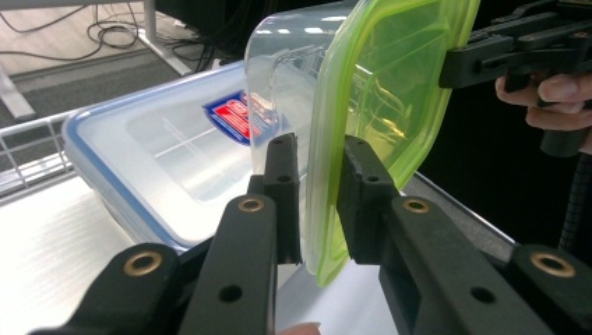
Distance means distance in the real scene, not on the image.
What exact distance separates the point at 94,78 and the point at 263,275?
6.057 ft

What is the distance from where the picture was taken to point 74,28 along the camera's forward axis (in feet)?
5.713

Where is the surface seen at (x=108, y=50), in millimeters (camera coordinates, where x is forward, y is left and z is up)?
(1693, 1058, 658)

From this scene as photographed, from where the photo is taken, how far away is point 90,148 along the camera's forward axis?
0.166m

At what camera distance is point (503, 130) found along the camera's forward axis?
3.303 ft

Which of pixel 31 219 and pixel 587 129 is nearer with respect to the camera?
pixel 31 219

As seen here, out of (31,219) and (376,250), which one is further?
(31,219)

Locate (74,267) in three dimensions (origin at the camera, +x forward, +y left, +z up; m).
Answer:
(0.186, 0.137, -0.062)

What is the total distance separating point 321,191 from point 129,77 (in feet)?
5.925

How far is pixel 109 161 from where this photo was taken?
0.541 feet

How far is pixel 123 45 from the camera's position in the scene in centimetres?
177.1

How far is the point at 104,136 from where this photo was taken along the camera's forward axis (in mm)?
175

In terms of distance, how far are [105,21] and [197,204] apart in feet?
7.251

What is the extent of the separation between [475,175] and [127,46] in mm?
1926

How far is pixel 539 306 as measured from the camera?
2.14 inches

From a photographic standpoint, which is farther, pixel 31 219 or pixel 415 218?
pixel 31 219

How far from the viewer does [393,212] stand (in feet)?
0.244

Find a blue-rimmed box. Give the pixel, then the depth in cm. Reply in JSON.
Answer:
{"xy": [150, 164], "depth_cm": 17.1}
